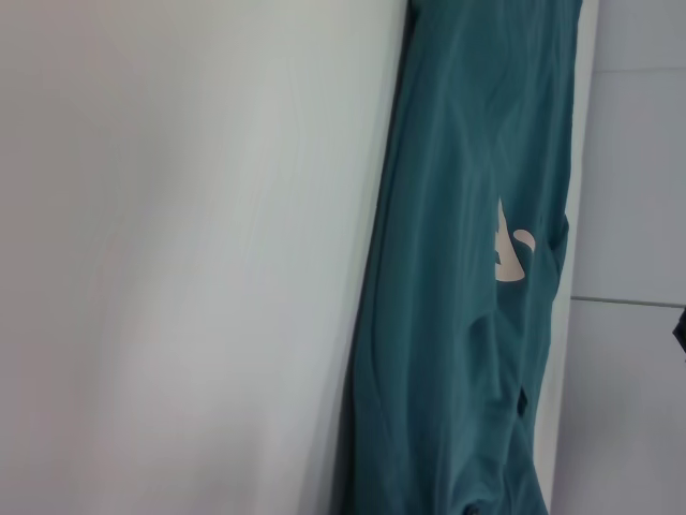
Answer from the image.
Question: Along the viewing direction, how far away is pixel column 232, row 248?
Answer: 13.9 cm, roughly.

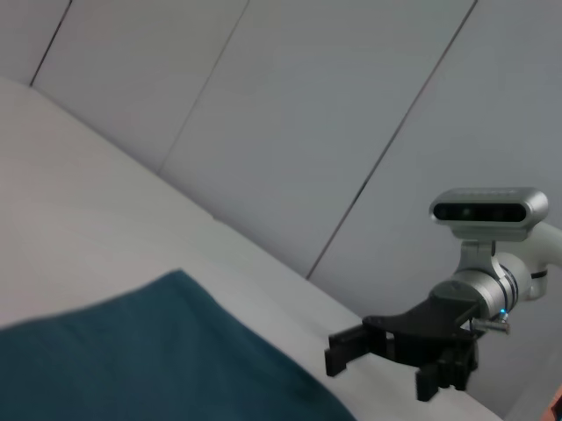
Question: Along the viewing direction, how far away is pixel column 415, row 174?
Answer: 90.4 cm, roughly.

